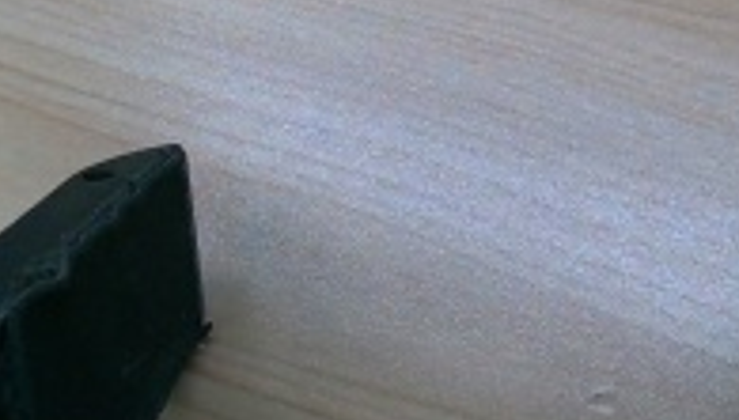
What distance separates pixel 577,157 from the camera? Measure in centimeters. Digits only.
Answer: 10.7
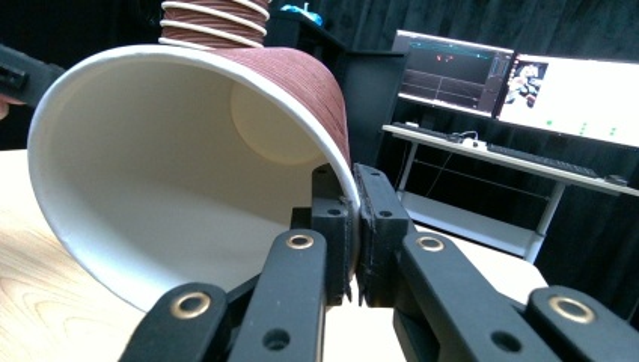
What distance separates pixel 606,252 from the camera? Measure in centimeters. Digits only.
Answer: 171.7
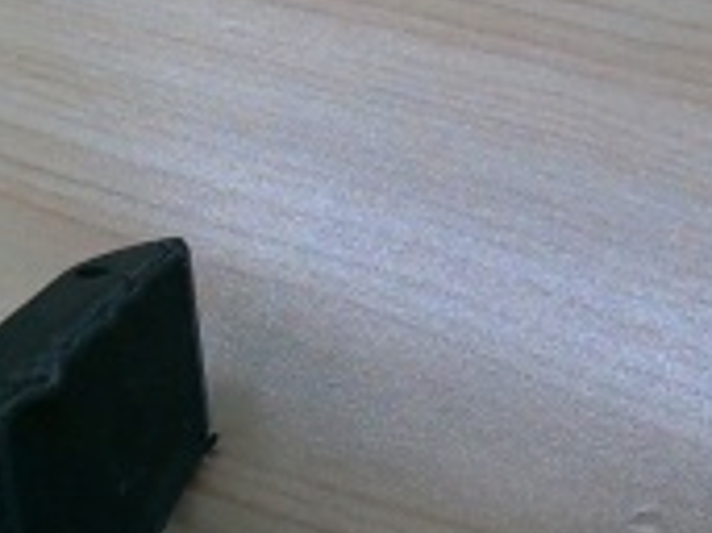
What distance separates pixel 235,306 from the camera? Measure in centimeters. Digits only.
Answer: 11.1
